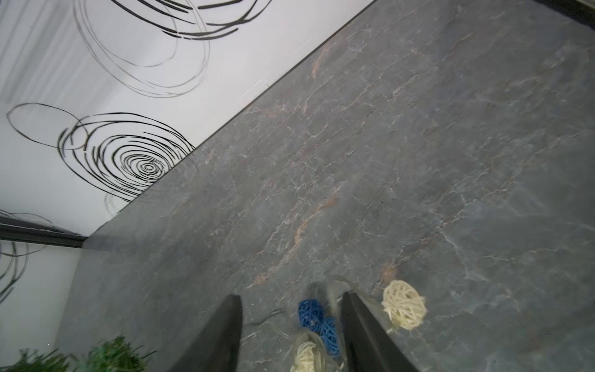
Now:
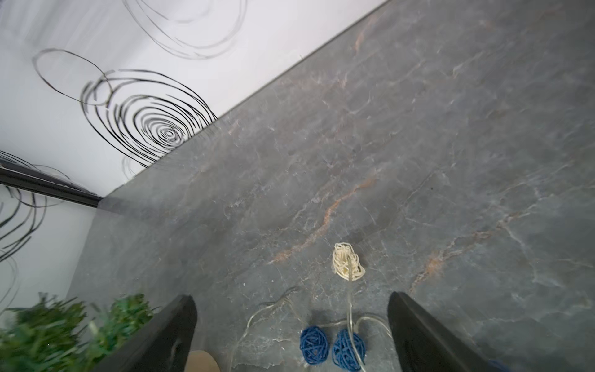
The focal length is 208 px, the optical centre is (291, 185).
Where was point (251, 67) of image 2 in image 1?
[222, 99]
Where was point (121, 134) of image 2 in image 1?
[101, 173]
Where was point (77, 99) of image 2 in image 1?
[54, 146]
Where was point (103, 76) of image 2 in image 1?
[78, 122]
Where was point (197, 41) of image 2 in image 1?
[167, 82]
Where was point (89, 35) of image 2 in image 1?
[61, 87]
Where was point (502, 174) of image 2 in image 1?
[436, 184]
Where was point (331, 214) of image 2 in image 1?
[300, 234]
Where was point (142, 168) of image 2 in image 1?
[126, 203]
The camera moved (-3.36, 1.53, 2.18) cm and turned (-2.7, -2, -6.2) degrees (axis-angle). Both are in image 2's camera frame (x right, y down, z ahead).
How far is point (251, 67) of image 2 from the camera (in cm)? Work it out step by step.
Match in image 1: (222, 99)
Lens distortion: small, but non-square pixels can throw off triangulation
Estimated depth: about 43.9 cm
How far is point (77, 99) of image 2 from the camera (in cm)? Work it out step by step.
Match in image 1: (54, 146)
Lens distortion: small, but non-square pixels can throw off triangulation
Estimated depth: about 46.6 cm
